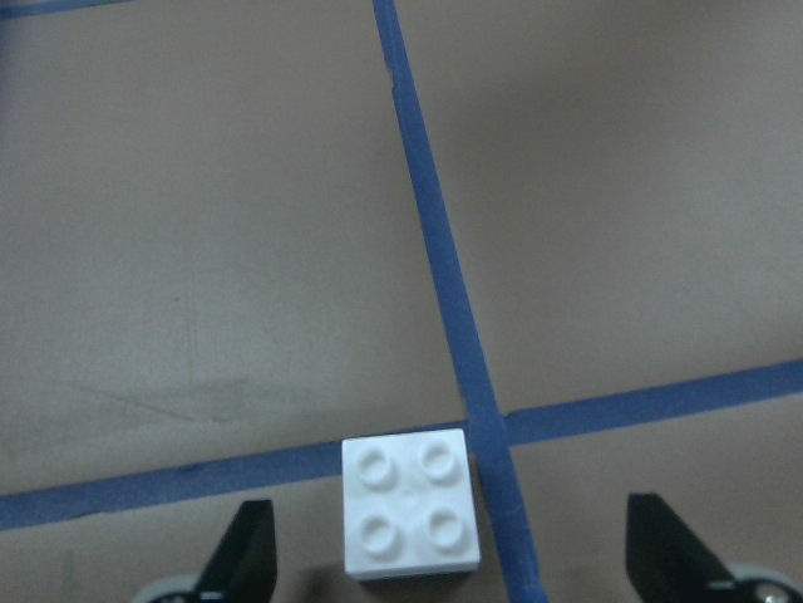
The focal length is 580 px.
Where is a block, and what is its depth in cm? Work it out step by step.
Position in the image: (408, 501)
Edge pixels: (401, 435), (414, 575)
Apparent size = √((414 - 401)² + (575 - 435)²) = 141 px
Actual size ≈ 3.3 cm
Distance from the camera = focal length · actual size / apparent size = 580 · 3.3 / 141 = 13.6 cm
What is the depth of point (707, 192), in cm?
21.2
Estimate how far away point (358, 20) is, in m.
0.271
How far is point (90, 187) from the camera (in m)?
0.228
